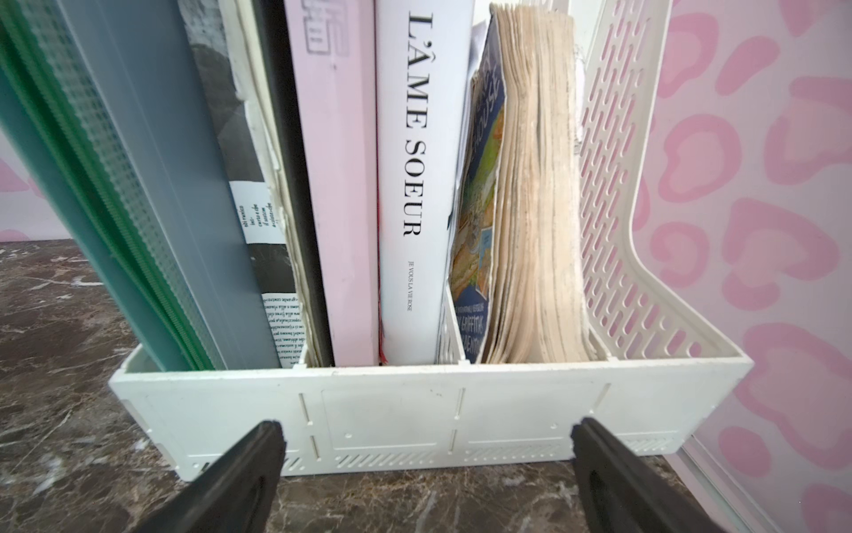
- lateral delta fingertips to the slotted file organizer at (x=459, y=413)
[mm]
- 19 millimeters right
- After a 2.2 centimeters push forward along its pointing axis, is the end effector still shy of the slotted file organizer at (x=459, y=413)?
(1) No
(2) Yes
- 2
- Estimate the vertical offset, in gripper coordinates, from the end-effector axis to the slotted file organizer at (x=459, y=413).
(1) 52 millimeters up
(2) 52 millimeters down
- 2
